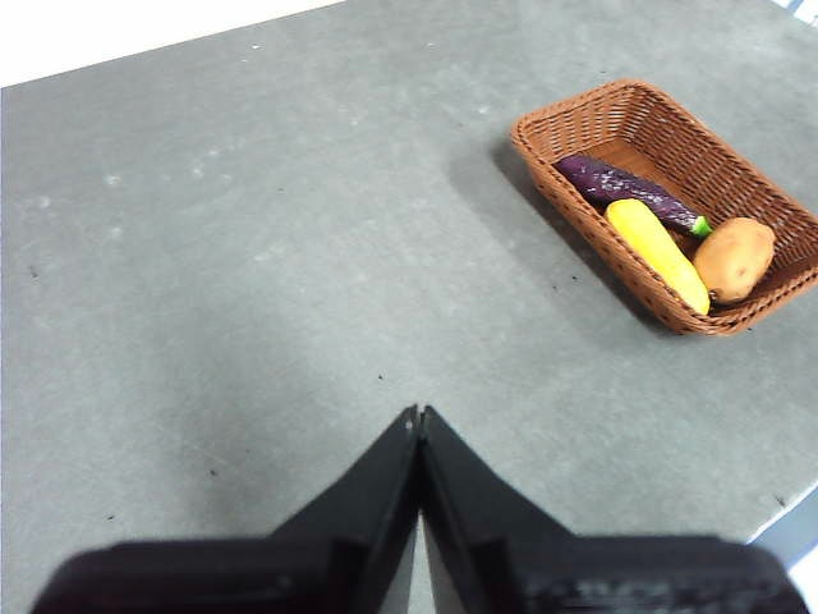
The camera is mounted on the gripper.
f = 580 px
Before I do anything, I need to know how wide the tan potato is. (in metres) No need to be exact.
The true width of the tan potato is 0.08 m.
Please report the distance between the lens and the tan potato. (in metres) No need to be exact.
Relative to the camera, the tan potato sits at a depth of 0.51 m.
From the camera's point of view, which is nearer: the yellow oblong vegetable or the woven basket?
Of the yellow oblong vegetable and the woven basket, nearest the camera position is the yellow oblong vegetable.
